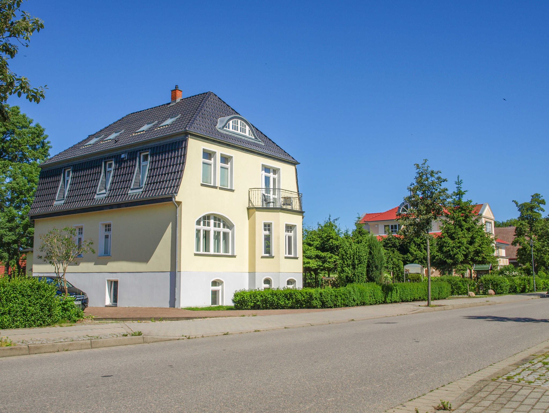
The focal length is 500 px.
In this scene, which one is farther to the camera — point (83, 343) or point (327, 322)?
point (327, 322)

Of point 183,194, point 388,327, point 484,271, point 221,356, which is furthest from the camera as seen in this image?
point 484,271

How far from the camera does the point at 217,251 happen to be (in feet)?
83.7

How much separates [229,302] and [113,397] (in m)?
19.6

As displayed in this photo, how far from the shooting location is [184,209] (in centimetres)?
2333

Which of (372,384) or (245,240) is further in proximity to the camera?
(245,240)

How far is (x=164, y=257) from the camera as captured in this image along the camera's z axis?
23578 mm

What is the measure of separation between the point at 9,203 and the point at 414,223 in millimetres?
28970

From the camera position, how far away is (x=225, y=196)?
25.6 metres

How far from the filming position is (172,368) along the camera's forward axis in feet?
25.8

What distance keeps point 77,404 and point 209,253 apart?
61.9 ft

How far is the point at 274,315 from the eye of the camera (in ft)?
60.1

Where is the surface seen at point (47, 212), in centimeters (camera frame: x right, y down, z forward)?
(-1309, 32, 2897)

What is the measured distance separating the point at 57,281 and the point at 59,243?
3978 mm

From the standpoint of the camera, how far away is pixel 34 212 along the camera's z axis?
98.9ft

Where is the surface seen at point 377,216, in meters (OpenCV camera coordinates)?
(14.32, 1.39, 69.56)

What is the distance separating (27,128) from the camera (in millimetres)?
38406

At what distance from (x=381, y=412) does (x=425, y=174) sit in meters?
19.7

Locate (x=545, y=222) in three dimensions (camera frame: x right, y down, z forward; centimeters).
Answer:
(2675, 158, 4959)

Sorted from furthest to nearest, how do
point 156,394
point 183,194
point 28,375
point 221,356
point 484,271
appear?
point 484,271 > point 183,194 > point 221,356 > point 28,375 > point 156,394

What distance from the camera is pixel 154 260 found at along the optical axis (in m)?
24.0

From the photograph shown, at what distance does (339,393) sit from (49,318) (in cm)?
989

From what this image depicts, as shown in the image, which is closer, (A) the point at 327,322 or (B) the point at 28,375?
(B) the point at 28,375
